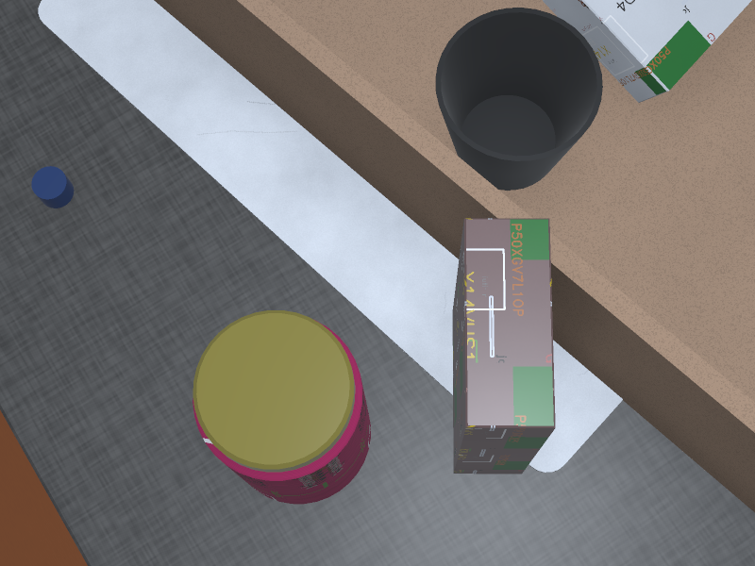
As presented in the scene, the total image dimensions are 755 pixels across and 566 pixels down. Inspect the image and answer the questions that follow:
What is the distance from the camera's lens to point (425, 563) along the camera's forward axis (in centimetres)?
68.4

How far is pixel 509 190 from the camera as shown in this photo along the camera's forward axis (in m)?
0.74

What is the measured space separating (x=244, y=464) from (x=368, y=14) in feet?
1.09

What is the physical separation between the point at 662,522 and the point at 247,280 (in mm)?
275

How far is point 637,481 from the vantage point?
0.69 m

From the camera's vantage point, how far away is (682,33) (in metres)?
0.71

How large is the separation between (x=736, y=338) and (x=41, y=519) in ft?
3.79

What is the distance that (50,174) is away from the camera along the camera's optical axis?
734 mm

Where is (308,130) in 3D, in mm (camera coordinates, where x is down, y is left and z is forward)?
(-93, 42, 751)

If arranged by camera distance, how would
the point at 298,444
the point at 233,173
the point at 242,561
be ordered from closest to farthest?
the point at 298,444, the point at 242,561, the point at 233,173

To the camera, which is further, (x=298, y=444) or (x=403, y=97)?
(x=403, y=97)

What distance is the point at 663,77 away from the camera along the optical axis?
71.1 centimetres

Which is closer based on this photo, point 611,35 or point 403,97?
point 611,35

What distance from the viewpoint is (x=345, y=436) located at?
578 millimetres

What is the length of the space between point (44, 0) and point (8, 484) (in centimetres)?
100.4

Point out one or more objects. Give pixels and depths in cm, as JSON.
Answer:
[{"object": "box", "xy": [502, 345], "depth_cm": 53.7}, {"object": "cap", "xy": [52, 187], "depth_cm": 73.2}]

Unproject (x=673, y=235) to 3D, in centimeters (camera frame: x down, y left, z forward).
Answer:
(-2.8, -17.5, 72.7)

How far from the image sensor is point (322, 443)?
22.03 inches
